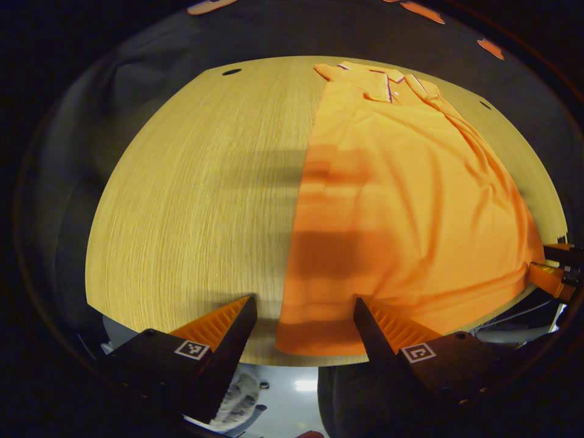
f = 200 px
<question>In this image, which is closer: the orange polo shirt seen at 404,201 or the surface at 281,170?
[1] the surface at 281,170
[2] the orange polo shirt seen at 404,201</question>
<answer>[2]</answer>
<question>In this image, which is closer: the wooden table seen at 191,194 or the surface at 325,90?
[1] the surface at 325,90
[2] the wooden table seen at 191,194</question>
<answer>[2]</answer>
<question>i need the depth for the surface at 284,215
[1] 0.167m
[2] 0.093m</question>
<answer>[1]</answer>
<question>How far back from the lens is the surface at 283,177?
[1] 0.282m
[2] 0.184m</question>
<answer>[2]</answer>
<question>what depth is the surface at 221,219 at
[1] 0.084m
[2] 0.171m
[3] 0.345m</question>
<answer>[2]</answer>
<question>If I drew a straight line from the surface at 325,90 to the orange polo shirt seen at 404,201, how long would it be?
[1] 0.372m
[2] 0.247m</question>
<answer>[2]</answer>
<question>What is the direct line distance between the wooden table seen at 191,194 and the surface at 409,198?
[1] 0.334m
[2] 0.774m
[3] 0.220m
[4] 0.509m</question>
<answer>[3]</answer>
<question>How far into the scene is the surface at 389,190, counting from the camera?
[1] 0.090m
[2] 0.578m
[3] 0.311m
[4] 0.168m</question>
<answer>[4]</answer>
